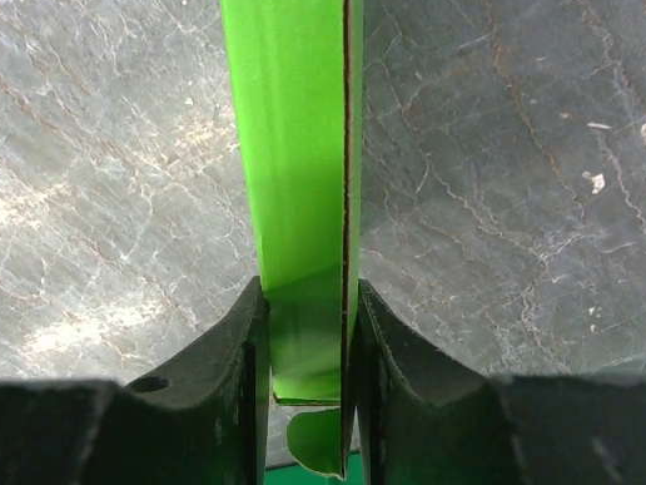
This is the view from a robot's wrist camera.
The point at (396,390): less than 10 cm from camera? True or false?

True

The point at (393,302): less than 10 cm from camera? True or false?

False

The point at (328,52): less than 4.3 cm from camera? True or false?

False

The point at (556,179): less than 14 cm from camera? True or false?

False

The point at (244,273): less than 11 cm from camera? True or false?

False

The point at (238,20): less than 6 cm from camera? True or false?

False

